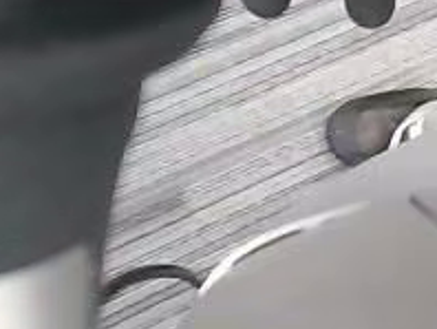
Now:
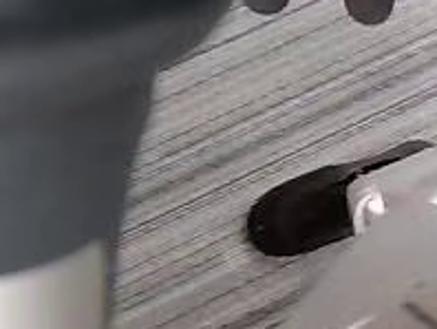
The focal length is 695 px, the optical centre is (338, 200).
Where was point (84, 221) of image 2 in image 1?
on the gripper
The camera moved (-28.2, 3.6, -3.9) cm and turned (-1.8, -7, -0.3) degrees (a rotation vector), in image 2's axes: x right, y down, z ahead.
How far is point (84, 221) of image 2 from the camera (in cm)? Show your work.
In image 1: it moves with the camera, so can't triangulate
Estimated depth: about 6.4 cm
